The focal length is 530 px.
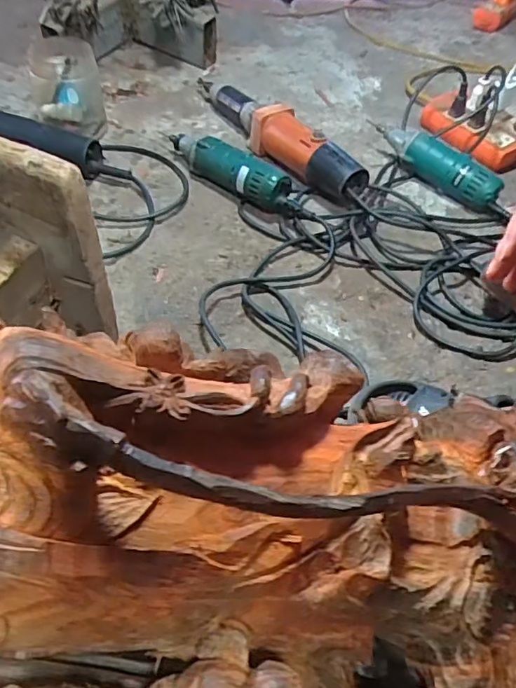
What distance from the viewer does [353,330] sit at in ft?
2.025

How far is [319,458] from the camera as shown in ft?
0.843

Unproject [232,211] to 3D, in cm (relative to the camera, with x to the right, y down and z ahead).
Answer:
(-3.5, -18.2, 73.1)

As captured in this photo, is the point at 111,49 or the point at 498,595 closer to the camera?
the point at 498,595

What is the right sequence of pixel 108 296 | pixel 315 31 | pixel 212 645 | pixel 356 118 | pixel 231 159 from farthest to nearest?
pixel 315 31
pixel 356 118
pixel 231 159
pixel 108 296
pixel 212 645

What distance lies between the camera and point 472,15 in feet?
3.877

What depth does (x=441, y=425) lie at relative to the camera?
1.107 ft

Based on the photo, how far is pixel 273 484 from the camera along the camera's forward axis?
24.0 cm

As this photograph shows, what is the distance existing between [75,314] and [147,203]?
29.6 centimetres

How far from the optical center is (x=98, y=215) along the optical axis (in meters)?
0.694

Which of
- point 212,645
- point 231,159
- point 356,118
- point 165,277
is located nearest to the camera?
point 212,645

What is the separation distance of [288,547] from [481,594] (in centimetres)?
10.8

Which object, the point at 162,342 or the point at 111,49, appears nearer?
the point at 162,342

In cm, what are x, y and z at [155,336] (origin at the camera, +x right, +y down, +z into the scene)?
(-5.6, -0.4, 29.3)

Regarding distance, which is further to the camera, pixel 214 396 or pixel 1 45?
pixel 1 45

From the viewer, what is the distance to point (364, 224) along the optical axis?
72.5 cm

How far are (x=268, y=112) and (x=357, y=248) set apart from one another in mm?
265

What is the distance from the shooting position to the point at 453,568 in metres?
0.264

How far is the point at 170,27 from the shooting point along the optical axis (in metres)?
0.942

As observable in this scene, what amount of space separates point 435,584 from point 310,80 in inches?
38.51

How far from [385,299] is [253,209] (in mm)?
226

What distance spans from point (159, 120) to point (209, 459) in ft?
2.549

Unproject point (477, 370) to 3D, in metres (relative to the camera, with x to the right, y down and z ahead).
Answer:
(0.239, 0.029, 0.576)
